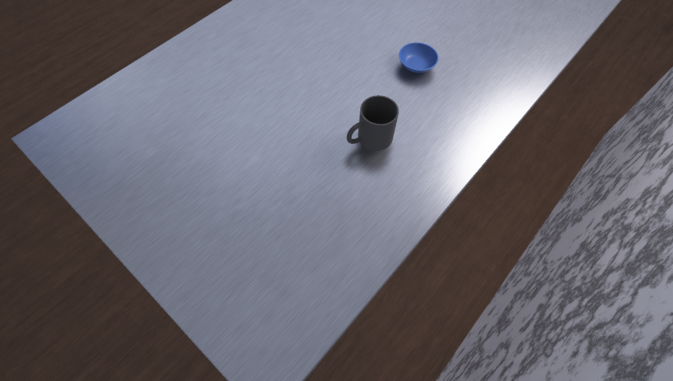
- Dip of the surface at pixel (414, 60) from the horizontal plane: 1 deg
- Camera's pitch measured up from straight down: 29 deg
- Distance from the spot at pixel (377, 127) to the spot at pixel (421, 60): 29.7 cm
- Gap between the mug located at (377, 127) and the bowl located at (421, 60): 15.4 cm
